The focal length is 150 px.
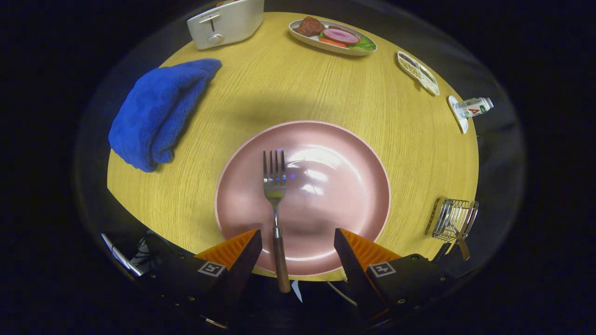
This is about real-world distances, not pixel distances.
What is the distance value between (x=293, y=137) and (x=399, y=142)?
17.9 centimetres

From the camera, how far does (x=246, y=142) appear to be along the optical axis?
0.472 feet

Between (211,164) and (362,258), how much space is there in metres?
0.198

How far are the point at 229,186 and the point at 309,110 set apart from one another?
0.492 ft

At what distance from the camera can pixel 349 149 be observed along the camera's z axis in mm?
175

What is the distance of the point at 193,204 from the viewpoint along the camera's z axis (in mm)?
159

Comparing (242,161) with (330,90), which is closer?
(242,161)

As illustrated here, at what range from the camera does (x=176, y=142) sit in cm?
15.3

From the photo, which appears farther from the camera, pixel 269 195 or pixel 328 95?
pixel 328 95

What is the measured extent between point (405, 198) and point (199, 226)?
1.069 feet

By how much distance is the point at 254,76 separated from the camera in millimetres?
179

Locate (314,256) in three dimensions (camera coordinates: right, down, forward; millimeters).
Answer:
(17, 135, 171)

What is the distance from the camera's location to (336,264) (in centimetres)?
16.0

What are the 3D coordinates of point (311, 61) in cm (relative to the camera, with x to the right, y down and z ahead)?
(1.6, -21.6, 19.3)

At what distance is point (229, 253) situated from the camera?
0.085 meters

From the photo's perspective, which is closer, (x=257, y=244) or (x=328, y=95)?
(x=257, y=244)

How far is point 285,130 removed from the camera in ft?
0.517
